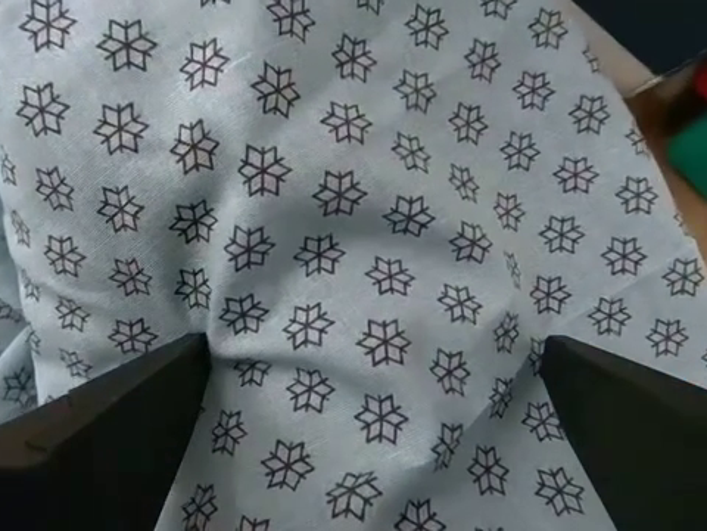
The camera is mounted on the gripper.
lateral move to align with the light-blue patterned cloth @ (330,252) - Left 1 centimetre.
